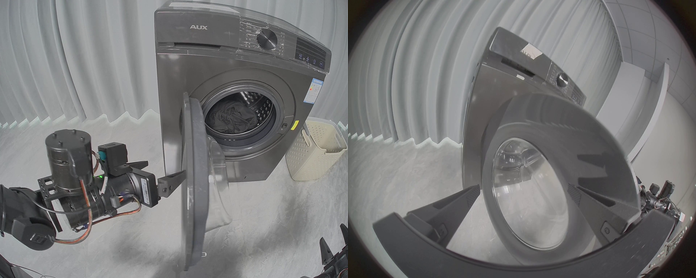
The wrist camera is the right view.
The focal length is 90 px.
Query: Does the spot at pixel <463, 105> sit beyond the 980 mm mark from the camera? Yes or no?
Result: No.
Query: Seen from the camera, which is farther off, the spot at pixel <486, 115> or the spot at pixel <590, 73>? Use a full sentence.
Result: As for the spot at pixel <486, 115> and the spot at pixel <590, 73>, the farther away is the spot at pixel <590, 73>.
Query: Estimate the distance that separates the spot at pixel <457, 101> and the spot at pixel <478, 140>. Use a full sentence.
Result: The estimated distance from the spot at pixel <478, 140> to the spot at pixel <457, 101> is 525 mm.
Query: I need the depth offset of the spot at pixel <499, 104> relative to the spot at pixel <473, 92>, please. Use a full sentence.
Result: The front-to-back separation from the spot at pixel <473, 92> back to the spot at pixel <499, 104> is 57 mm.
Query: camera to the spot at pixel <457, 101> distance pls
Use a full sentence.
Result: The spot at pixel <457, 101> is at a depth of 619 mm.
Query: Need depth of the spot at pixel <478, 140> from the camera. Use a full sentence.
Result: Looking through the camera, the spot at pixel <478, 140> is about 345 mm away.
